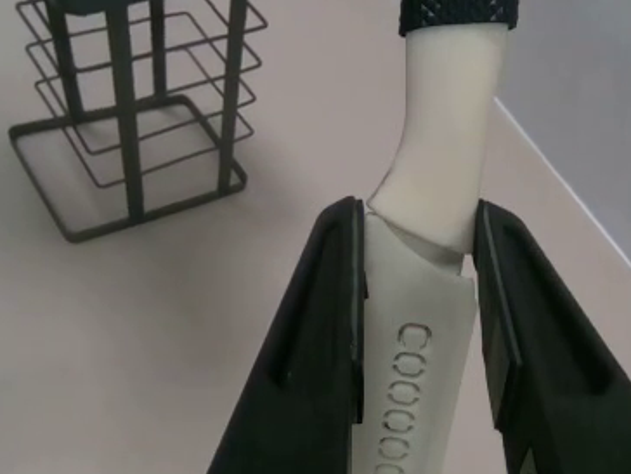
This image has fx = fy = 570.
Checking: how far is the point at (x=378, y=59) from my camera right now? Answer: 70.2 centimeters
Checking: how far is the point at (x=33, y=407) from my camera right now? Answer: 35.1 centimeters
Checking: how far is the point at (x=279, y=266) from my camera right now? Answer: 46.3 centimeters
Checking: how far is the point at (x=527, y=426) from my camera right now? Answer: 7.9 centimeters
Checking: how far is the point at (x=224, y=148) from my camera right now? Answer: 43.9 centimeters
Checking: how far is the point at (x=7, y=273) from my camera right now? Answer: 39.6 centimeters
